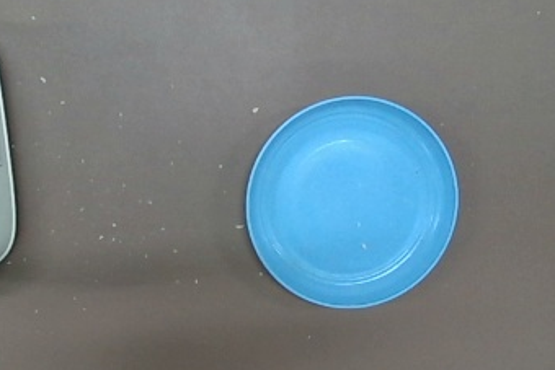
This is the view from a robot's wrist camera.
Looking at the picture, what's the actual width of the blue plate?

0.198 m

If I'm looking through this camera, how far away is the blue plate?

0.603 m

